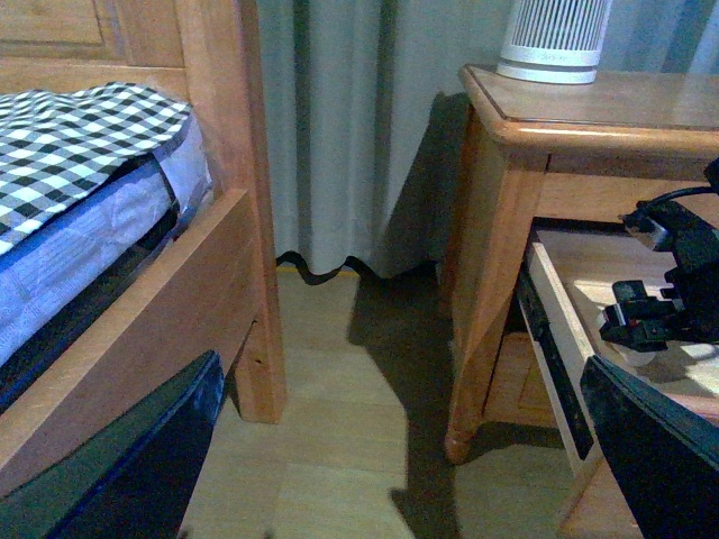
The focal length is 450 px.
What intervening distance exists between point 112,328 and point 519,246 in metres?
0.370

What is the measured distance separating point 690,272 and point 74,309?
0.402 metres

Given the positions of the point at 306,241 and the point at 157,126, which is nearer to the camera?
the point at 157,126

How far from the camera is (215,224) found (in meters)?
0.408

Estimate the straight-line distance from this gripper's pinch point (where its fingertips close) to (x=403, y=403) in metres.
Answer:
0.679

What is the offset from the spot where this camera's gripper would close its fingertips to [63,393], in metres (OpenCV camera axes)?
(-0.157, 0.038, 0.121)

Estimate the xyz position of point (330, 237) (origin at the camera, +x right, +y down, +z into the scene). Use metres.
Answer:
(-0.064, -0.086, 1.010)

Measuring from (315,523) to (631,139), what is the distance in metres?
0.557

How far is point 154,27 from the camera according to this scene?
0.424 m

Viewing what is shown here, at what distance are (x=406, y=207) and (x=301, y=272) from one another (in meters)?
0.321

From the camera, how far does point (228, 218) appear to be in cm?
43.4

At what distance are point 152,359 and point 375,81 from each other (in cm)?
72.2

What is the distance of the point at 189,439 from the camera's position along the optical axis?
0.086 m

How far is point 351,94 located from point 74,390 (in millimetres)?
751

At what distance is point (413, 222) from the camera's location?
0.986 meters

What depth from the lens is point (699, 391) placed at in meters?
0.338

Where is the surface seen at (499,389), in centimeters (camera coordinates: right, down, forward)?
(17.8, 14.4, 56.9)

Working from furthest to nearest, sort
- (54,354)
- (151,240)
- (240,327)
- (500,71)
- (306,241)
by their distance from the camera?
(306,241) > (500,71) > (240,327) > (151,240) > (54,354)

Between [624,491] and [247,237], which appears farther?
[247,237]

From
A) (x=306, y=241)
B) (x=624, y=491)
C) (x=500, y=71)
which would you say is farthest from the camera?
(x=306, y=241)

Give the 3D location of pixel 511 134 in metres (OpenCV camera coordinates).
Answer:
(0.133, -0.124, 0.390)

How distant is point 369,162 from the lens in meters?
0.940

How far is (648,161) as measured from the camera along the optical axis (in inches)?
15.72

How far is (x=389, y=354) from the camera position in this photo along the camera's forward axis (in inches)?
33.78

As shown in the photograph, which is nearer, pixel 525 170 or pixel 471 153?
pixel 525 170

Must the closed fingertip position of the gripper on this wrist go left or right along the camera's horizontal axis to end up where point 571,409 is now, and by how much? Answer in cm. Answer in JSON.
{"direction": "right", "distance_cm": 14.3}

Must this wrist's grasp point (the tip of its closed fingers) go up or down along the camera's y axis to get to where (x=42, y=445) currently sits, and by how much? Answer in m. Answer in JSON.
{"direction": "down", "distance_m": 0.057}
